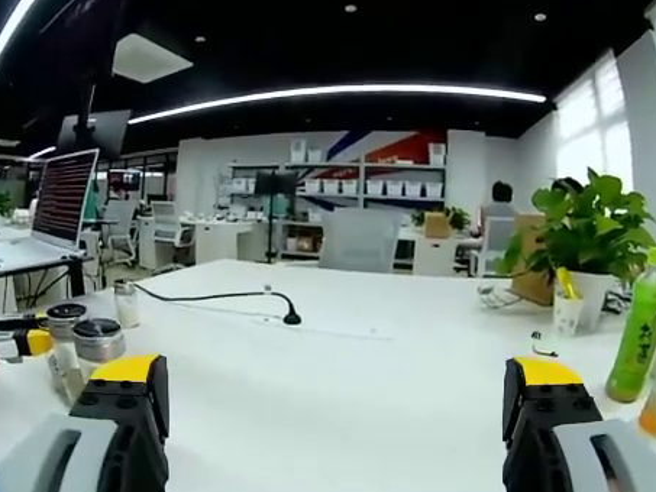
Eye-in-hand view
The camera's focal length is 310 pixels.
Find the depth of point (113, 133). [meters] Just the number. 1.50
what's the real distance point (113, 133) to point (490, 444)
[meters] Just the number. 2.18
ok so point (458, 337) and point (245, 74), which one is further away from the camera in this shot point (245, 74)
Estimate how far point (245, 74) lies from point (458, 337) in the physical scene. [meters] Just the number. 3.82
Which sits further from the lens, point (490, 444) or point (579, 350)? point (579, 350)
